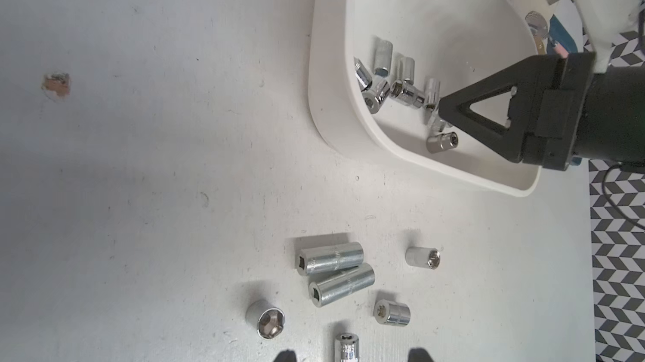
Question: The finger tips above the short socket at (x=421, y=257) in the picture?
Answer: no

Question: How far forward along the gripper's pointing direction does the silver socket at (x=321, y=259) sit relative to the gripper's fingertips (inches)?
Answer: 3.5 in

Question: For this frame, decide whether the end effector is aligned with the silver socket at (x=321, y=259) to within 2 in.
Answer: yes

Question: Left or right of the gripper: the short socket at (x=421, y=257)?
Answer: right

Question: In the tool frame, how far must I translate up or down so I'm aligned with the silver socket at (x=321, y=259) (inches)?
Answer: 1.5 in down

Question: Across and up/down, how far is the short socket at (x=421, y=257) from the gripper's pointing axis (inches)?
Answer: 3.0 in right / 3.0 in down

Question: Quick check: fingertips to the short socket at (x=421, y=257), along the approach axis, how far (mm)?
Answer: 136 mm

